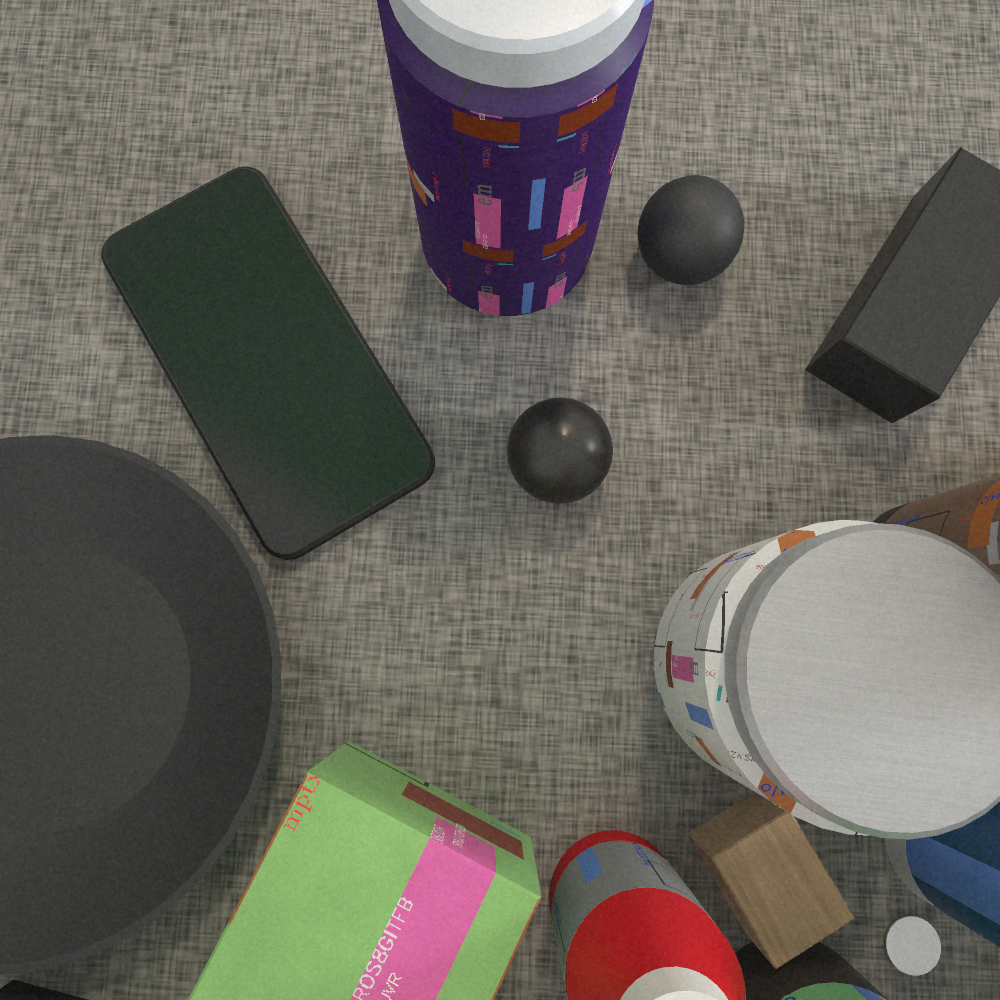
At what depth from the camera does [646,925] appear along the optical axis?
0.205 m

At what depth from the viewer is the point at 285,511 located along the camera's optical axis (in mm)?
299

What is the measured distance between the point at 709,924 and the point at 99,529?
244 millimetres

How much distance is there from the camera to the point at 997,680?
203 millimetres

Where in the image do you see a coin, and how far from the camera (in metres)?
(912, 945), 0.282 metres

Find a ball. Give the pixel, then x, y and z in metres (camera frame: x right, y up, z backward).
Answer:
[559,450], at (0.020, 0.017, -0.273)

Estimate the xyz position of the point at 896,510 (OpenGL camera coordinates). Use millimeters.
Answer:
(147, -4, -296)

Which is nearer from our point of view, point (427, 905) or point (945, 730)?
point (945, 730)

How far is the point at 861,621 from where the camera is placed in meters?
0.205

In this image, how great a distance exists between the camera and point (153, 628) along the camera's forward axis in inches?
11.65

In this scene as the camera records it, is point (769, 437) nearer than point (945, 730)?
No

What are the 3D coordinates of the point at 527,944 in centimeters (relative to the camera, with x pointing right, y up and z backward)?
(1.0, -15.7, -28.3)

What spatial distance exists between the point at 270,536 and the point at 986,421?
281 millimetres

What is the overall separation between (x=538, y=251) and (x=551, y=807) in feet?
0.642

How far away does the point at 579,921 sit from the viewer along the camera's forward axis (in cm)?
22.4

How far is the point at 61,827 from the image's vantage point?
284 millimetres

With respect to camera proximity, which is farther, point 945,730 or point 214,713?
point 214,713

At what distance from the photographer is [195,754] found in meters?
0.285

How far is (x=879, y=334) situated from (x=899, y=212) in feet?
0.267
